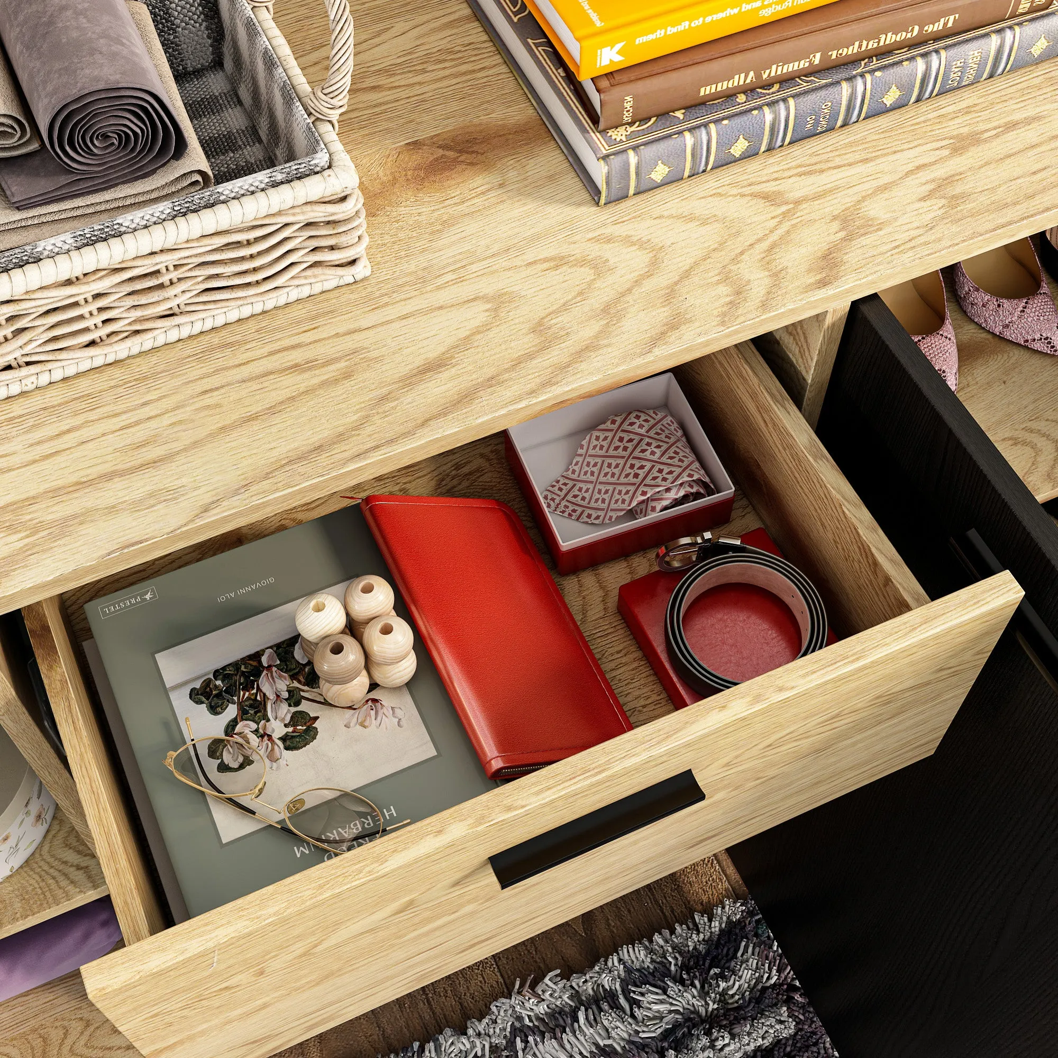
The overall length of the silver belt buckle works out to 0.055 metres.
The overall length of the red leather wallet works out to 0.190 metres.
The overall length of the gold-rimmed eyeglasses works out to 0.135 metres.
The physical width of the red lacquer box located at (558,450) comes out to 0.115 metres.
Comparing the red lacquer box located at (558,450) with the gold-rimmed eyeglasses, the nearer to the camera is the gold-rimmed eyeglasses.
